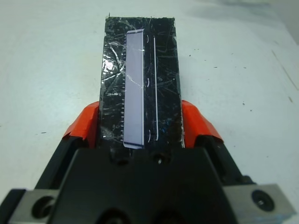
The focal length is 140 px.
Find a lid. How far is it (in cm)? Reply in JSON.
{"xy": [139, 88], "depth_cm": 10.9}
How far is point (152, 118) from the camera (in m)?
0.104
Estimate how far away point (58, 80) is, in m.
0.146
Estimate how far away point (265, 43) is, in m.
0.197
